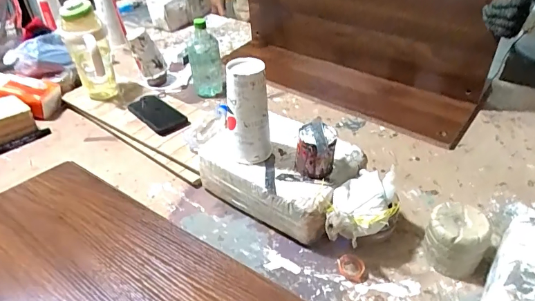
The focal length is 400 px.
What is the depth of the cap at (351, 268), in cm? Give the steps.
Endpoints: (352, 254), (352, 282)
Actual size ≈ 4.5 cm
Apparent size = 282 - 254 = 28 px
Depth = focal length × actual size / apparent size = 400 × 4.5 / 28 = 64.3 cm
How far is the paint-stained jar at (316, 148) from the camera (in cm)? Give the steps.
Endpoints: (320, 118), (311, 178)
Actual size ≈ 10.3 cm
Apparent size = √((320 - 311)² + (178 - 118)²) = 61 px
Depth = focal length × actual size / apparent size = 400 × 10.3 / 61 = 67.5 cm
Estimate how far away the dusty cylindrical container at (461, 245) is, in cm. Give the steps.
Endpoints: (455, 202), (455, 279)
Actual size ≈ 12.3 cm
Apparent size = 279 - 202 = 77 px
Depth = focal length × actual size / apparent size = 400 × 12.3 / 77 = 63.9 cm
